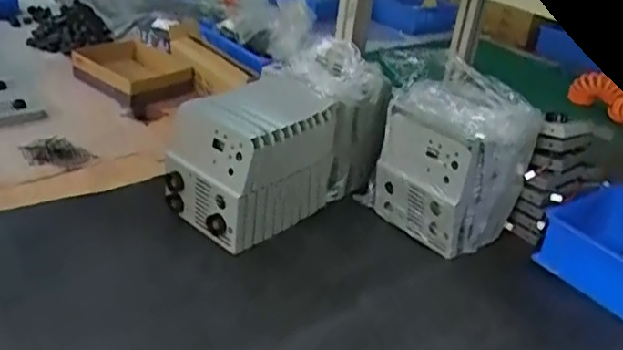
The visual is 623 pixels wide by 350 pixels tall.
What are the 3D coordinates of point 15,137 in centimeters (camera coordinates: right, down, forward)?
(-59.2, -7.5, 119.8)

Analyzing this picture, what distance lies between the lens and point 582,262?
83.9cm

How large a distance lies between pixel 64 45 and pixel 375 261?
112.9cm

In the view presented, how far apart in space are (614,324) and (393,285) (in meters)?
0.298

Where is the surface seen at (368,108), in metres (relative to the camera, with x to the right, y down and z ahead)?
(0.087, -0.103, 0.921)

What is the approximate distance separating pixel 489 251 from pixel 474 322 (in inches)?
6.81

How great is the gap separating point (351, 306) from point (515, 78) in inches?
43.60

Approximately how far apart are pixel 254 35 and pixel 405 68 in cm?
62.7

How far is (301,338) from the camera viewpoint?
2.255 ft

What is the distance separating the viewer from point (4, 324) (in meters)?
0.689

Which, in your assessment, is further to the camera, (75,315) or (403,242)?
(403,242)

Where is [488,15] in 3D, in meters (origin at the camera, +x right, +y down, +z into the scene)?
(0.625, -0.561, 2.117)

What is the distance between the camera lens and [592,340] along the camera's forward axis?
0.759 m

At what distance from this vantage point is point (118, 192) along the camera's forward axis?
969 mm

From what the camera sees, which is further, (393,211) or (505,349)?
(393,211)

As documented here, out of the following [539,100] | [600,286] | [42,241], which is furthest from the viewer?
[539,100]

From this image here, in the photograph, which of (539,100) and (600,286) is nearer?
(600,286)

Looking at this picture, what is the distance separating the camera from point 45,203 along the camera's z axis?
90.5 cm

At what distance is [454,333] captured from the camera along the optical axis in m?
0.723

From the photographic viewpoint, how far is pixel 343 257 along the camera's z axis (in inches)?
33.38

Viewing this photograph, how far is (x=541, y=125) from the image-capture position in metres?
0.844

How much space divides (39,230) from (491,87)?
0.706m

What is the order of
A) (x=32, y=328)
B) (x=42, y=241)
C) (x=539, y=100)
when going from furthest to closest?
(x=539, y=100) > (x=42, y=241) > (x=32, y=328)
